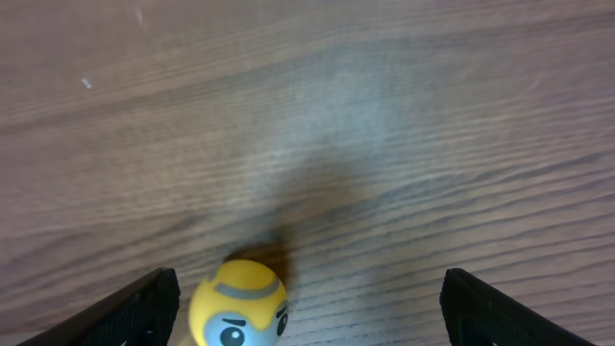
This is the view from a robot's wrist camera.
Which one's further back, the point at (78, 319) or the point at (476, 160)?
the point at (476, 160)

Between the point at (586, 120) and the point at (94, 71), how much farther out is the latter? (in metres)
roughly 0.035 metres

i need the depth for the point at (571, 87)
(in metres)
roughly 0.196 metres

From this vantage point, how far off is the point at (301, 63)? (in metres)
roughly 0.213 metres

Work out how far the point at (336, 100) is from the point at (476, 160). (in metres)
roughly 0.099 metres

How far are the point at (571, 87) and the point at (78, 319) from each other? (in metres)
roughly 0.266 metres

